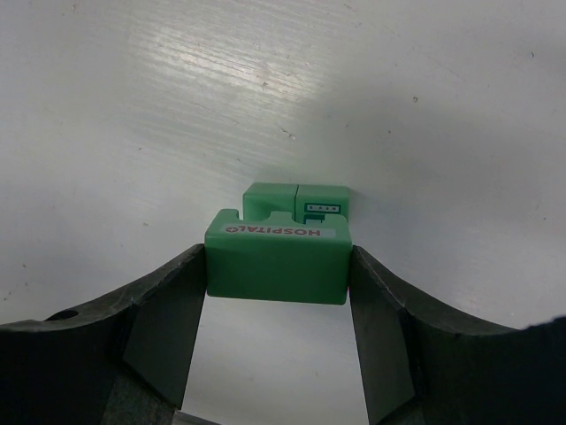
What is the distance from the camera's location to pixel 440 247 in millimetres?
225

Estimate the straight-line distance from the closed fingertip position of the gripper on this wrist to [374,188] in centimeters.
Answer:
9.5

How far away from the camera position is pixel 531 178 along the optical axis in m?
0.21

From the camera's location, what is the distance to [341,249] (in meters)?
0.14

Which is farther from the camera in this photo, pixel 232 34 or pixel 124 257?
pixel 124 257

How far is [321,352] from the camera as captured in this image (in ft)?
0.83

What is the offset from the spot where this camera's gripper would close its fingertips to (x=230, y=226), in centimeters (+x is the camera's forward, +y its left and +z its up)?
(-0.3, 2.0, 1.2)

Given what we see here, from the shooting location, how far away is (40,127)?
223 mm

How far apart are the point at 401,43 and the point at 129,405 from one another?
206mm

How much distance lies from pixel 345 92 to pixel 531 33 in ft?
0.34

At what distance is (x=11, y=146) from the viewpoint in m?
0.23

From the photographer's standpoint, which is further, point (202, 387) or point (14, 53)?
point (202, 387)

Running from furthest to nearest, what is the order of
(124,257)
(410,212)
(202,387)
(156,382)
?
(202,387), (124,257), (410,212), (156,382)

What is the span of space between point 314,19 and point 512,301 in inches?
8.67

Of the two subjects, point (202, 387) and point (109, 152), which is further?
point (202, 387)

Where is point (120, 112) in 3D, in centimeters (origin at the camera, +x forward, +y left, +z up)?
(21.7, 10.7, 6.1)

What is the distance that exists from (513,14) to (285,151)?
0.14 meters

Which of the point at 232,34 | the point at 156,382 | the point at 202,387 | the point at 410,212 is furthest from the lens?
the point at 202,387

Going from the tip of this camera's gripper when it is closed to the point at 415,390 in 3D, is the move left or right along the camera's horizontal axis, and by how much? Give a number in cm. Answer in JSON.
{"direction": "right", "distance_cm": 3.0}

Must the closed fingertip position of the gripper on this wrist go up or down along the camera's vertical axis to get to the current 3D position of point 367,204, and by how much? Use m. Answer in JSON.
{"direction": "up", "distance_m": 0.023}

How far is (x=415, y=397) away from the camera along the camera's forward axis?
6.8 cm

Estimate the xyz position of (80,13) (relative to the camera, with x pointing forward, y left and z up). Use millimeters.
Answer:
(202, 124, 116)

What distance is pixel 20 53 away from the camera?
21.1 centimetres

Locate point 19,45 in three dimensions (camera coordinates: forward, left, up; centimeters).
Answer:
(21.0, 16.6, 10.0)

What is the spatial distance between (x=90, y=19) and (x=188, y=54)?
0.06 metres

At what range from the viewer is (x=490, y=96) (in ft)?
0.65

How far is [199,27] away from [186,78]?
1.16 inches
